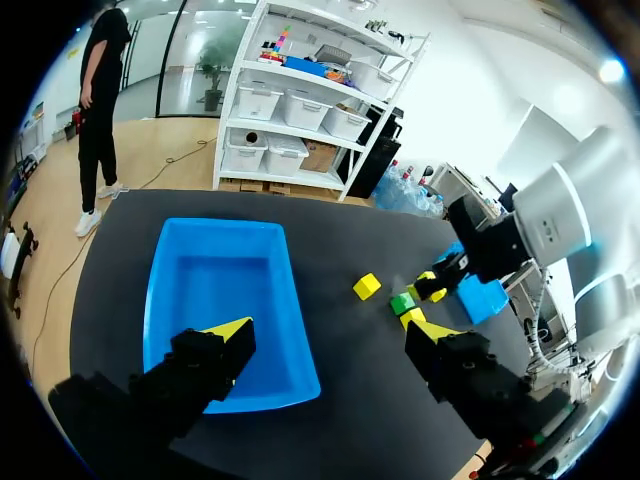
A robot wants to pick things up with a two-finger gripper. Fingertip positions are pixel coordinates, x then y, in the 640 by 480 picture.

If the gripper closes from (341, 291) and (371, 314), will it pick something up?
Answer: No

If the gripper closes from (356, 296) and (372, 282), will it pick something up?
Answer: Yes

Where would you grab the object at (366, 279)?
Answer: [[348, 275], [377, 305]]

